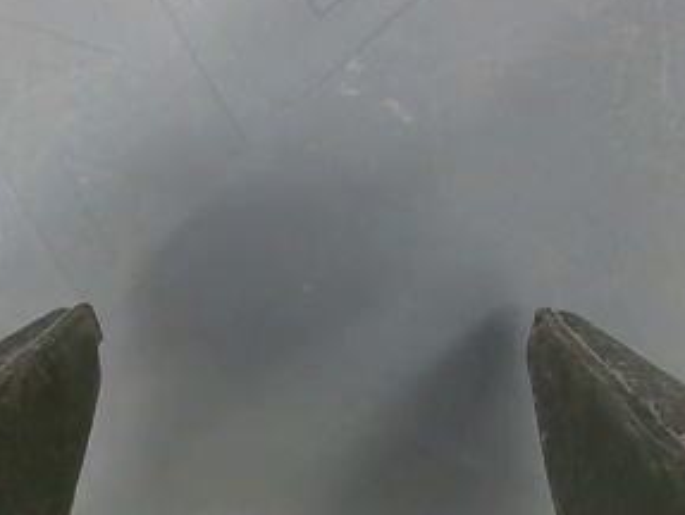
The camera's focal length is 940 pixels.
Question: Taking depth into account, what's the distance between the point at [232, 87] and the point at [309, 411]?
Answer: 6.0 centimetres

Question: The point at [655, 146] is how far from the camera?
Answer: 15.8 centimetres

Question: Camera distance of the point at [77, 394]?
Answer: 14.1 centimetres

Question: Looking at this photo, what's the depth of the point at [232, 87]?
Answer: 16.4 centimetres

Question: Report the depth value at the point at [428, 139].
Answer: 16.2 centimetres

Question: i need the depth for the point at [624, 323]
Answer: 16.3 centimetres

Question: Can you tell how far the point at [519, 158] is from the camera?
Answer: 16.1 centimetres

